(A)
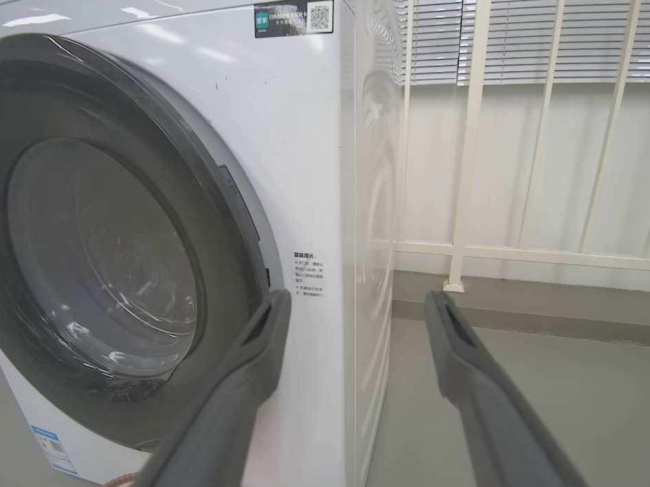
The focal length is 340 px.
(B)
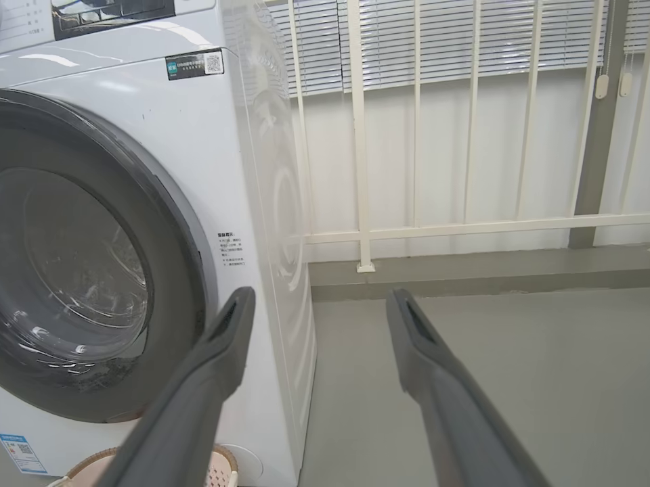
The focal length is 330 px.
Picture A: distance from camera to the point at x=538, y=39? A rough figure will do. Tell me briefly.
Approximately 87 cm.
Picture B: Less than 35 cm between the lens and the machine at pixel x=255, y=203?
no
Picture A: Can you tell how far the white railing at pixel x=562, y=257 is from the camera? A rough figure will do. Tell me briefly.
99 cm from the camera.
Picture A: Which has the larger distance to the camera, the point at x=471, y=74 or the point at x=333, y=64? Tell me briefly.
Probably the point at x=471, y=74.
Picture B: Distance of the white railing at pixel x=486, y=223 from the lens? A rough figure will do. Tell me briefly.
Depth: 123 cm.
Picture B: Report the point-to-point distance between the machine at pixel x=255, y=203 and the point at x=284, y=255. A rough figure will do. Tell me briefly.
About 16 cm, straight-line.
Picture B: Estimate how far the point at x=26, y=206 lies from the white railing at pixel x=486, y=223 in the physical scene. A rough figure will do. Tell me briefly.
~129 cm
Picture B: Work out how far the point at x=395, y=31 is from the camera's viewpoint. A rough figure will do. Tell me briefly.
The depth is 107 cm.
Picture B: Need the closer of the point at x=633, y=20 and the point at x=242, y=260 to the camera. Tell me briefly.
That would be the point at x=242, y=260.
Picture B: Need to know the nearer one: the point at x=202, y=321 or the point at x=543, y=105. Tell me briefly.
The point at x=202, y=321 is closer to the camera.
